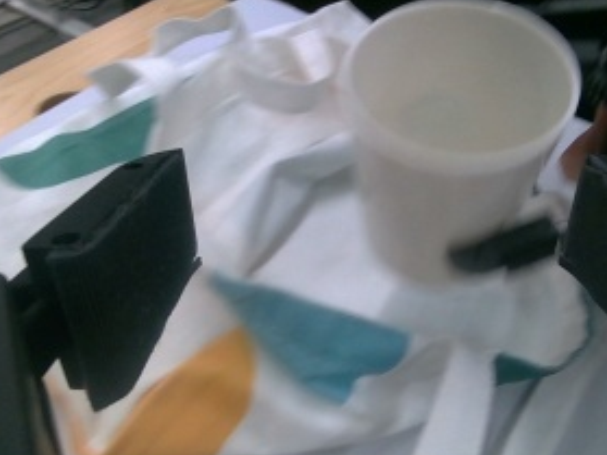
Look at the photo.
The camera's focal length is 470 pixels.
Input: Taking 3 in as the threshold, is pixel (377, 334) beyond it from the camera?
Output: Yep.
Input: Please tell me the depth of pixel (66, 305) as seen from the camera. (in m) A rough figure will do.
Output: 0.07 m.
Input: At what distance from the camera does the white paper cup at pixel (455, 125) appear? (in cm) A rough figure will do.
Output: 18 cm.
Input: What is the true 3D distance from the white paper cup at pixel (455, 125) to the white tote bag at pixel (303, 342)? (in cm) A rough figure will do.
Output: 11 cm.
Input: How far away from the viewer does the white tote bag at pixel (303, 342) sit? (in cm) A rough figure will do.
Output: 21 cm.
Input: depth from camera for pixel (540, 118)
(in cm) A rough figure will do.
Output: 16 cm.
